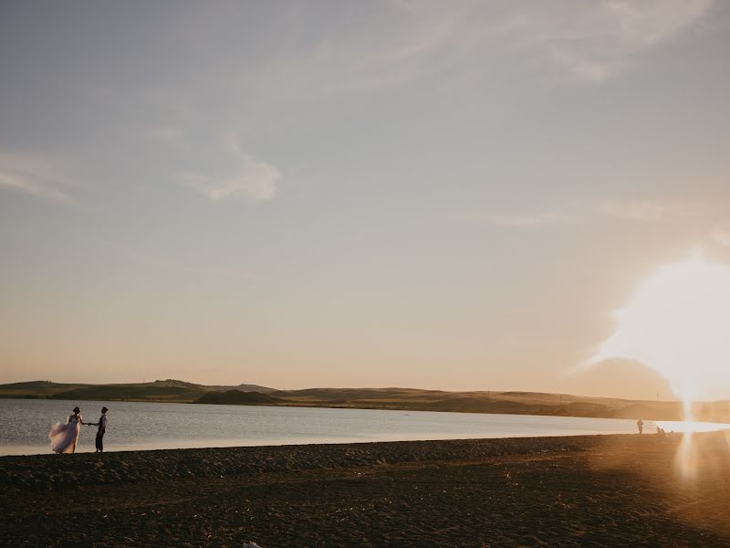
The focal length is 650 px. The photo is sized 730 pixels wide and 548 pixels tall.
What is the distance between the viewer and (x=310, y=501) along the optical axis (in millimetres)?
21825

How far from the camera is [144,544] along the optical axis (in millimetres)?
14815

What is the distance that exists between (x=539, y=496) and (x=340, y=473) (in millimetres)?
10119

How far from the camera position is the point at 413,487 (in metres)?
26.0

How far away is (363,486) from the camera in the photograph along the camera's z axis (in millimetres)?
25981

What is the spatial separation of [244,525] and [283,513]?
2.18 metres

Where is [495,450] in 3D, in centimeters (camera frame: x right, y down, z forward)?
(889, 1202, 4454)

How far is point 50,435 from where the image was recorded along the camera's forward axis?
102 feet

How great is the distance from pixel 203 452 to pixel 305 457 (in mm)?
5279

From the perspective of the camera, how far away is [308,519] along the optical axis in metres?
18.6

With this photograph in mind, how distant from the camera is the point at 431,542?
15667 millimetres

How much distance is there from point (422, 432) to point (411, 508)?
58.2 m

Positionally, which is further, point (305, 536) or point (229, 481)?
point (229, 481)

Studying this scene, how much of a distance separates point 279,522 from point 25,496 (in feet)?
30.7

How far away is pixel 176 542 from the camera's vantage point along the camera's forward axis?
49.9 feet

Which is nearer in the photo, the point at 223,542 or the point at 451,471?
the point at 223,542

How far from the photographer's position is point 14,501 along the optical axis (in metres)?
20.3

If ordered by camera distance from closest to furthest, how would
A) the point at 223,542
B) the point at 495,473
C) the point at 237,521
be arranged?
the point at 223,542 → the point at 237,521 → the point at 495,473

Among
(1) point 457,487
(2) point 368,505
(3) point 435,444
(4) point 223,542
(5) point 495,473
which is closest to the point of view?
(4) point 223,542

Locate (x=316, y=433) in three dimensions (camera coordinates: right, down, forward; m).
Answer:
(-5.05, 16.50, 67.64)

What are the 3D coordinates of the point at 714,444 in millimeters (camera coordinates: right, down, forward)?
(32470, 15824, 61018)

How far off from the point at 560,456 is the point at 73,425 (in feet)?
97.6

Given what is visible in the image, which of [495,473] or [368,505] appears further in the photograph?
[495,473]
